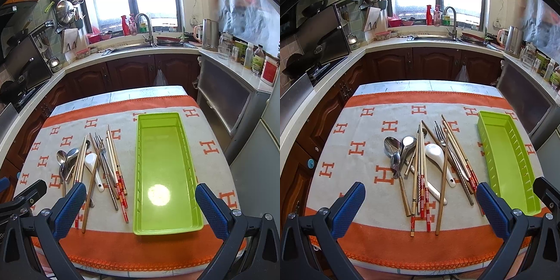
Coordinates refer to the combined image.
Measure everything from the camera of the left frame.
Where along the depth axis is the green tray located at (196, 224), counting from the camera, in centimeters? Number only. 18.6
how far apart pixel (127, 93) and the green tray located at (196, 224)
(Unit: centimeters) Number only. 54.6
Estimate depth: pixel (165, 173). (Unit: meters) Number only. 0.291
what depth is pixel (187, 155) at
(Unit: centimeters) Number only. 27.9
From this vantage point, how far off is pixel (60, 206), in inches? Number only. 2.8
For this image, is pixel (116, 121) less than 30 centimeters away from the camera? no
